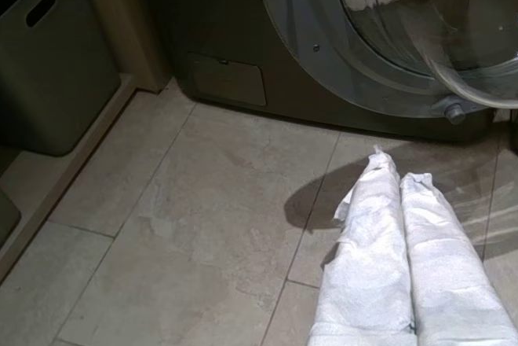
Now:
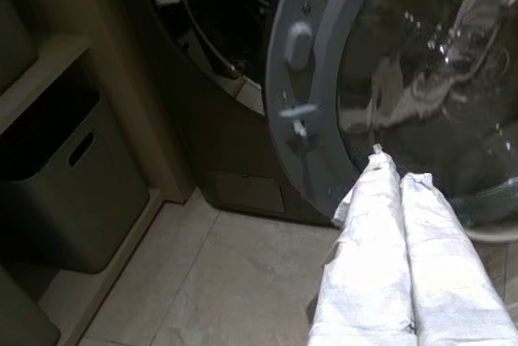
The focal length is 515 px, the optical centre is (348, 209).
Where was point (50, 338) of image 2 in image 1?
[10, 219]
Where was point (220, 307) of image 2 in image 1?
[193, 200]
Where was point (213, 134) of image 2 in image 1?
[191, 8]
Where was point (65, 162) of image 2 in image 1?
[22, 20]
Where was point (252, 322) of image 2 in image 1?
[227, 216]
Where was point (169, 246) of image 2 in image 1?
[142, 136]
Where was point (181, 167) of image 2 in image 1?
[156, 51]
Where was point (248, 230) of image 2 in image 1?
[226, 125]
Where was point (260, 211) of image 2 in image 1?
[240, 105]
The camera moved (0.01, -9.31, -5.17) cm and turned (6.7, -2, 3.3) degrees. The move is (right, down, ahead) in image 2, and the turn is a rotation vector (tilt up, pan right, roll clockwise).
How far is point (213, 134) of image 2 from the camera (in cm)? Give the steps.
In image 1: (191, 8)
Lens distortion: small
Without the rotation = (191, 8) rotated by (-6.7, 2, -3.3) degrees = (207, 85)
Parallax in y = 85 - 134 = -49 px
Pixels from centre = 85 - 209 = -124 px
Depth = (focal length × move down - pixels from centre × move ahead) / parallax = (515 × (-9.31) - (-124) × (-5.17)) / (-49) = (-4794.65 - 641.08) / (-49) = -5435.73 / (-49) = 110.9 cm
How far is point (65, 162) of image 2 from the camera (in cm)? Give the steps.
In image 1: (22, 20)
Lens distortion: small
Without the rotation = (22, 20) rotated by (-6.7, 2, -3.3) degrees = (49, 106)
Parallax in y = 106 - 162 = -56 px
Pixels from centre = 106 - 209 = -103 px
Depth = (focal length × move down - pixels from centre × move ahead) / parallax = (515 × (-9.31) - (-103) × (-5.17)) / (-56) = (-4794.65 - 532.51) / (-56) = -5327.16 / (-56) = 95.1 cm
